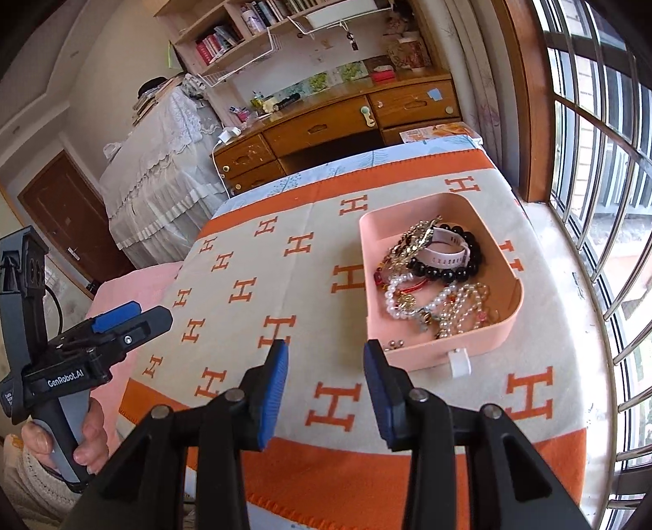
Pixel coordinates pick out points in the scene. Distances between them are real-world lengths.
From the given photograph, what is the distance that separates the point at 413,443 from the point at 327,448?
16.3cm

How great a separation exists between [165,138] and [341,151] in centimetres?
104.1

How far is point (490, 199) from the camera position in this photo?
0.946ft

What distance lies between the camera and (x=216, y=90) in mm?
1141

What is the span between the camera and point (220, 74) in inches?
43.57

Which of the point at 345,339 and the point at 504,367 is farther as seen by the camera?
the point at 345,339

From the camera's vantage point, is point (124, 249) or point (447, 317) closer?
point (447, 317)

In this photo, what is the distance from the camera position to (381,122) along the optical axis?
887mm

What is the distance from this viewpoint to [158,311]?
144 millimetres

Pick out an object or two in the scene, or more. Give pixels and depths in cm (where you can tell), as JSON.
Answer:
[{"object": "white strap watch", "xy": [443, 253]}, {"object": "barred window", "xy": [608, 168]}, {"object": "gold filigree hair comb", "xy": [414, 239], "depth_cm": 23.9}]

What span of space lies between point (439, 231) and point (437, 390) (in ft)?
0.564

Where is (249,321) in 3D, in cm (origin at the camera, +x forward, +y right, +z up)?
(32.3, -10.2, -7.5)

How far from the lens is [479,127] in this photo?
0.763 meters

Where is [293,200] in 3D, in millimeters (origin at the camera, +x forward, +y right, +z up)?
(497, -65, 130)

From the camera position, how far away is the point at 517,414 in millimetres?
131

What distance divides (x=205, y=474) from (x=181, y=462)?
0.053 feet

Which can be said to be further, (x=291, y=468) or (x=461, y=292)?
(x=461, y=292)

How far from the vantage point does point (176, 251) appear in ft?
5.313
